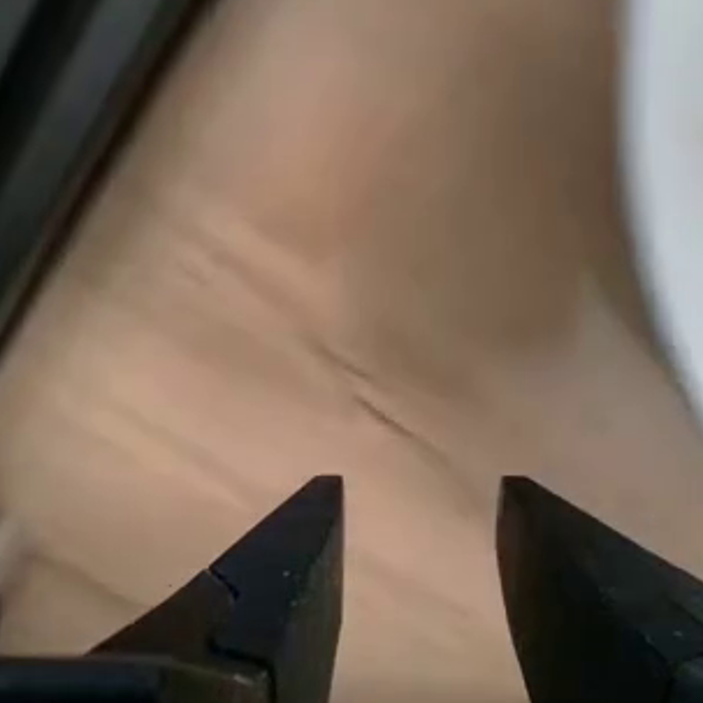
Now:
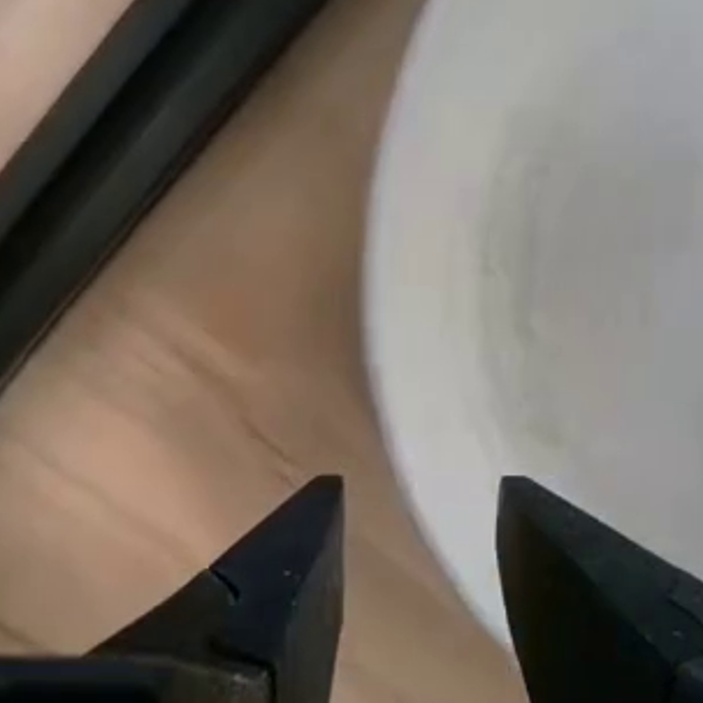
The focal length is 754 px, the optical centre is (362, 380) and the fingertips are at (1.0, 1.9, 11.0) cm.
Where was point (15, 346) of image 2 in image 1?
[16, 261]
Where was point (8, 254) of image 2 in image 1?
out of view
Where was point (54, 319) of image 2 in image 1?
[61, 226]
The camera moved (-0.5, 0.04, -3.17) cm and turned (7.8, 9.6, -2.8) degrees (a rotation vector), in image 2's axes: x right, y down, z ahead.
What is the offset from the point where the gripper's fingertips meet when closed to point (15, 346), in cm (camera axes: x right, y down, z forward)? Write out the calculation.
Match in image 1: (16, 261)
Lens distortion: small
Corrected for the turn = (16, 261) rotated by (-7.8, -9.6, 2.8) degrees = (-140, 337)
Parallax in x = -140 - 15 = -155 px
Pixels from centre = -140 - 362 = -502 px
Depth = (focal length * move right - pixels from centre * move ahead) / parallax = (754 * (-0.5) - (-502) * (-3.17)) / (-155) = (-377 - 1591.34) / (-155) = -1968.34 / (-155) = 12.7 cm
Right of the camera = (x - centre x) * depth / focal length = (15 - 362) * 12.7 / 754 = -5.8 cm
Down from the camera = (y - centre y) * depth / focal length = (346 - 380) * 12.7 / 754 = -0.6 cm
From the fingertips = (right, down, depth) - fingertips = (-5.8, -0.6, 12.7) - (1.0, 1.9, 11.0) = (-6.8, -2.5, 1.7) cm
Between the fingers? no
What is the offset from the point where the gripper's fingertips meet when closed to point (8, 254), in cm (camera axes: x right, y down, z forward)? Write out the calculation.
Match in image 1: out of view, so can't triangulate
Depth by eye ≈ 12.3 cm
Right of the camera = (x - centre x) * depth / focal length = (8 - 362) * 12.3 / 754 = -5.8 cm
Down from the camera = (y - centre y) * depth / focal length = (254 - 380) * 12.3 / 754 = -2.1 cm
From the fingertips = (right, down, depth) - fingertips = (-5.8, -2.1, 12.3) - (1.0, 1.9, 11.0) = (-6.8, -4.0, 1.3) cm
Between the fingers? no
